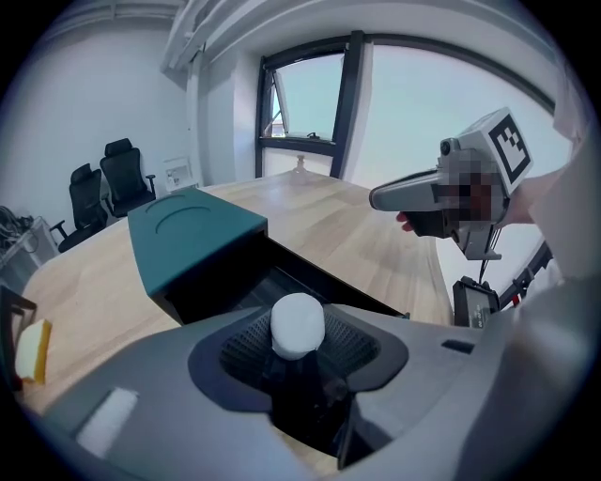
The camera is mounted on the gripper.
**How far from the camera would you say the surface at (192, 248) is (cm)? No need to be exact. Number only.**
12

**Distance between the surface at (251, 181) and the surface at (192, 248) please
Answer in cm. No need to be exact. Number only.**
50

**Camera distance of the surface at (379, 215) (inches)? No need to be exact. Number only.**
16

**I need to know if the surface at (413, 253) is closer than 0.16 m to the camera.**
No

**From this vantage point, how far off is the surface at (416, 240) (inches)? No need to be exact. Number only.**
12

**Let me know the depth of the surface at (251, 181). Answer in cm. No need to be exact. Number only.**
55

